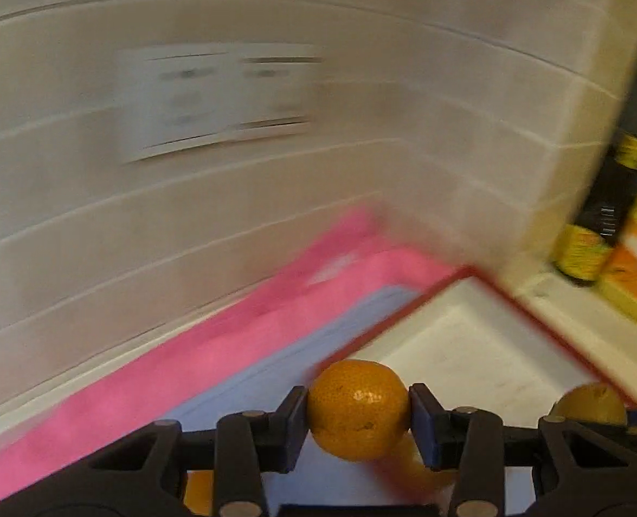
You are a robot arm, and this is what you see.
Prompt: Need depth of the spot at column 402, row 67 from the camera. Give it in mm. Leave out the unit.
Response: 420

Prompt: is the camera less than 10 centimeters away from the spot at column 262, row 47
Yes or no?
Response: no

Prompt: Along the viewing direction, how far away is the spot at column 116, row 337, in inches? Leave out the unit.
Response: 13.5

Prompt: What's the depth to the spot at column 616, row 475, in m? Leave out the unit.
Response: 0.052

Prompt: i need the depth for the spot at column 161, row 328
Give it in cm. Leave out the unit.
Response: 38.0

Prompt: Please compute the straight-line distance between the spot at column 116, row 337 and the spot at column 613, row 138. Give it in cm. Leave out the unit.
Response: 71.5

